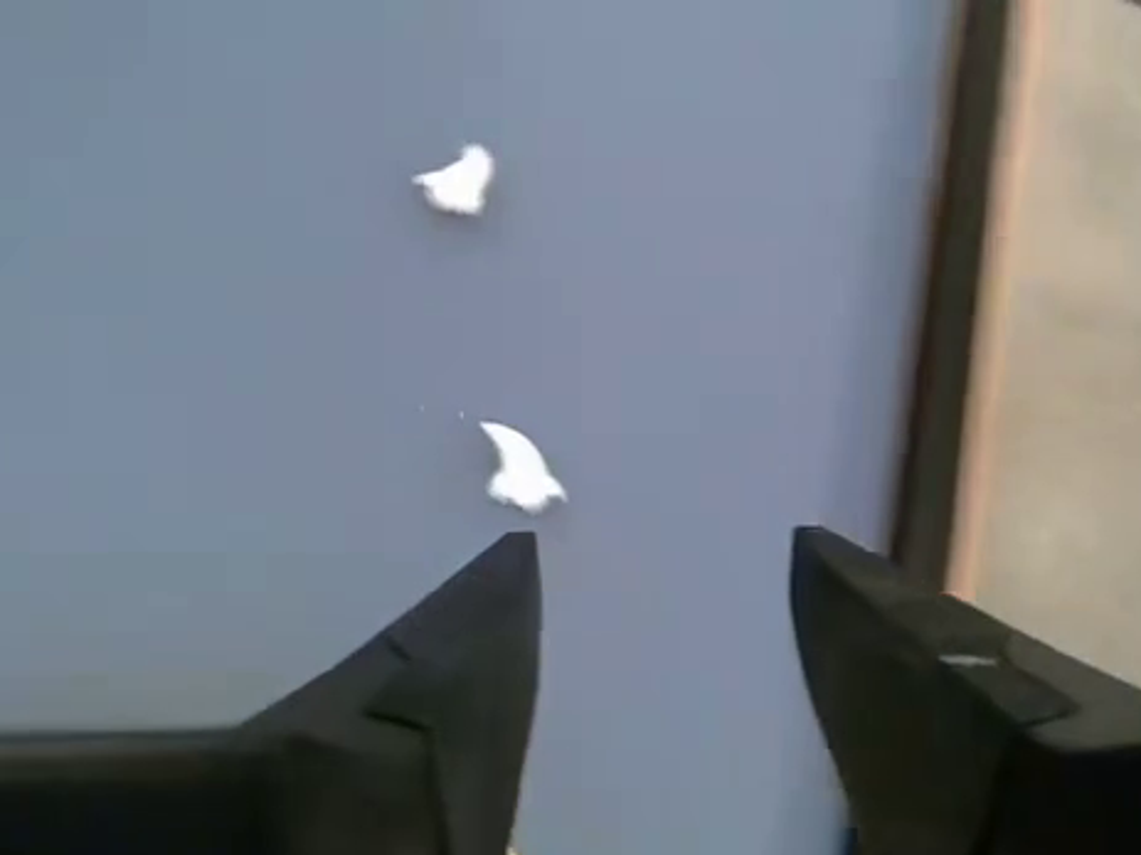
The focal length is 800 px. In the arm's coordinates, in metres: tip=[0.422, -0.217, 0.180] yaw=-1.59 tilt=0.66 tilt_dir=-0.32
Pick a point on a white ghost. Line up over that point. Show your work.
White ghost: pixel (523, 489)
Spot straight below the gripper: (495, 627)
Offset right in the picture ≈ 0.008 m
Offset up in the picture ≈ 0.048 m
Picture right, in the arm's axes = (cos(yaw), sin(yaw)) = (cos(-1.59), sin(-1.59)) = (-0.019, -1.000)
Picture up, in the arm's axes = (-sin(yaw), cos(yaw)) = (1.000, -0.019)
Move = offset right · picture right + offset up · picture up = 0.008 · (-0.019, -1.000) + 0.048 · (1.000, -0.019) = (0.048, -0.009) m
Goal = tip + move = (0.422, -0.217) + (0.048, -0.009) = (0.470, -0.226) m
Distance to move = √(0.048² + (-0.009)²) = 0.049 m
Already lined up (within 0.02 m)? 0.049 ≥ 0.02, so no
